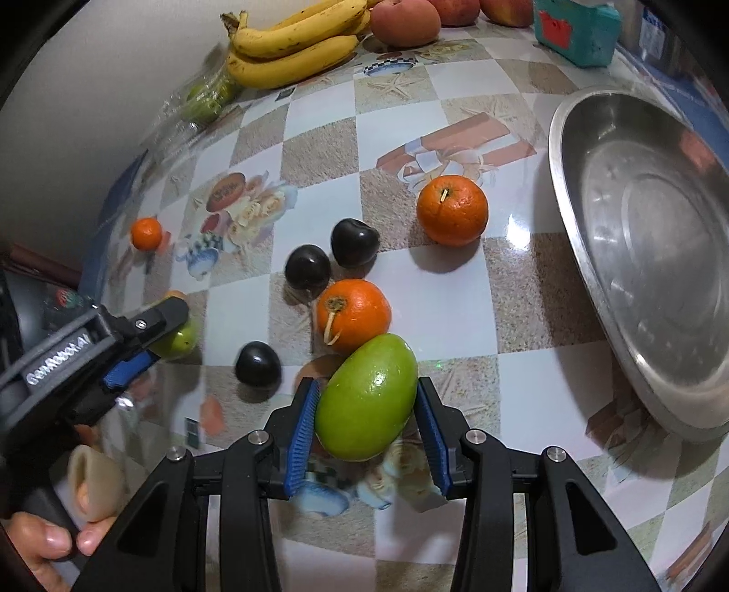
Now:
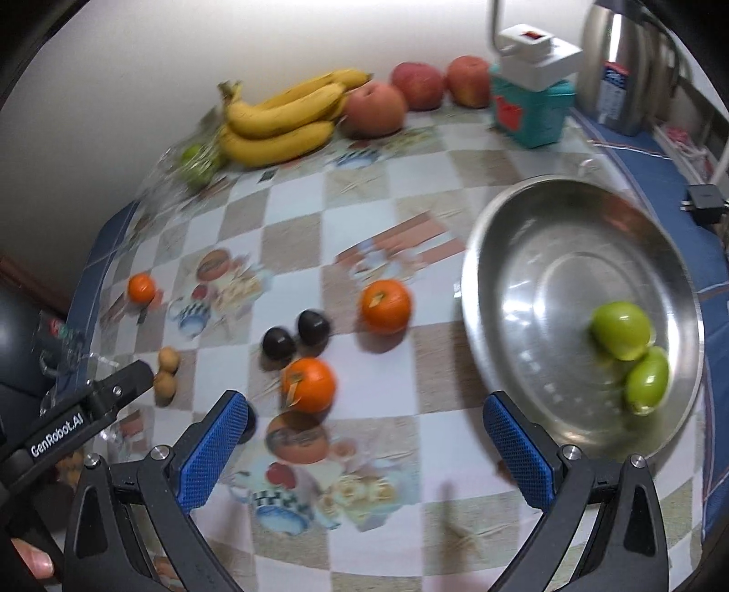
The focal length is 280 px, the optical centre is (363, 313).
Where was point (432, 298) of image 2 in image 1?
[504, 206]
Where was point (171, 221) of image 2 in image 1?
[178, 160]
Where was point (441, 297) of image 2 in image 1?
[515, 205]
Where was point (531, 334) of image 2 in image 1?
[621, 259]
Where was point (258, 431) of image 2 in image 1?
[284, 384]
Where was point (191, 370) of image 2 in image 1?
[202, 314]
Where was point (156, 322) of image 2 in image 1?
[164, 267]
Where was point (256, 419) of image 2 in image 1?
[281, 368]
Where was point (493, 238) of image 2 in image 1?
[569, 142]
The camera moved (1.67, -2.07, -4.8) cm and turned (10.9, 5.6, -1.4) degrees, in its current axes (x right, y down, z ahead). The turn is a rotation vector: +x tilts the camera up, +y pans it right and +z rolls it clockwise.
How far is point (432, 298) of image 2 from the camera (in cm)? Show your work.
In image 1: (504, 206)
Lens distortion: too large to triangulate
Estimated depth: about 19.8 cm
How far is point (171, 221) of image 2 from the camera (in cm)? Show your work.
In image 1: (178, 160)
Lens distortion: too large to triangulate
Estimated depth: about 33.1 cm
